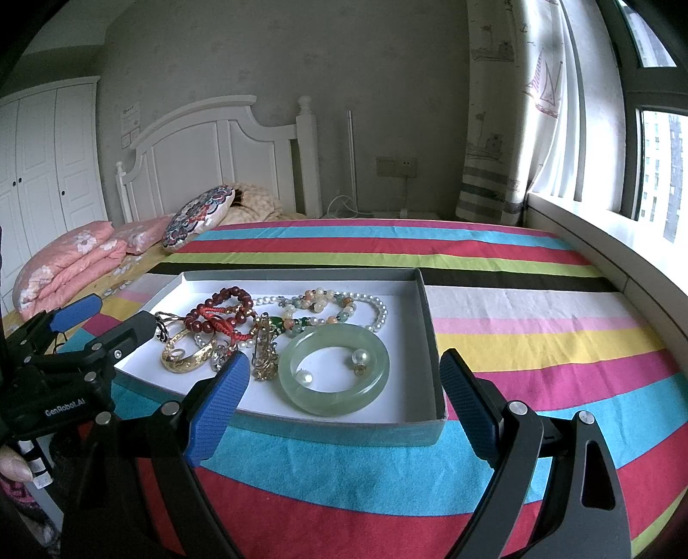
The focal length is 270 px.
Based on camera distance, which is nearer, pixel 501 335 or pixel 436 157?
pixel 501 335

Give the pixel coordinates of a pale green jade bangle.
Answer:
[334, 374]

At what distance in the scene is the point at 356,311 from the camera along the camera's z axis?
0.256 meters

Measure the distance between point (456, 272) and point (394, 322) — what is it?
0.138 metres

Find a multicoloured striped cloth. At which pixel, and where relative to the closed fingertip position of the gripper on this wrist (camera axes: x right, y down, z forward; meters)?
[538, 327], offset (0.188, 0.006, 0.081)

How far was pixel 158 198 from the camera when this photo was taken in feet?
4.303

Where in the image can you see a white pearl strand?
(379,312)

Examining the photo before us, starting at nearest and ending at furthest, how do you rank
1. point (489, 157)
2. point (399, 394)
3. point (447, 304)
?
point (399, 394), point (447, 304), point (489, 157)

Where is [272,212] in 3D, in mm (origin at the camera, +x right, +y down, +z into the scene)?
(-341, -330, 1153)

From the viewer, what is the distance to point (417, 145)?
3.223ft

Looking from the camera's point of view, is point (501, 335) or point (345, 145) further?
point (345, 145)

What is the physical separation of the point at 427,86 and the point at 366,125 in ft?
1.074

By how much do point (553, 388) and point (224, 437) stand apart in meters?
0.242

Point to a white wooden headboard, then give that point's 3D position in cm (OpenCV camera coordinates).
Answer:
[215,146], at (-67.3, -70.7, 110.6)

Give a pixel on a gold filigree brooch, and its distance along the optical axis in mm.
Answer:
(263,355), 200 mm

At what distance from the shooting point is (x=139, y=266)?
0.863 meters

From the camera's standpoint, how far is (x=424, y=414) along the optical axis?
0.149 meters

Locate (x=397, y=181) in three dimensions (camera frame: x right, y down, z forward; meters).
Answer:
(0.220, -0.448, 1.074)

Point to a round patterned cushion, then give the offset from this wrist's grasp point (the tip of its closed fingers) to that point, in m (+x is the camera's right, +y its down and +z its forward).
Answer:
(198,217), offset (-0.546, -0.282, 0.713)

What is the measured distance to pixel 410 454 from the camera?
0.129 meters

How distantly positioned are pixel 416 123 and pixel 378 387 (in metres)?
1.107

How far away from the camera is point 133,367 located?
188mm

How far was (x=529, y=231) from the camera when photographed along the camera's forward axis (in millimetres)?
455
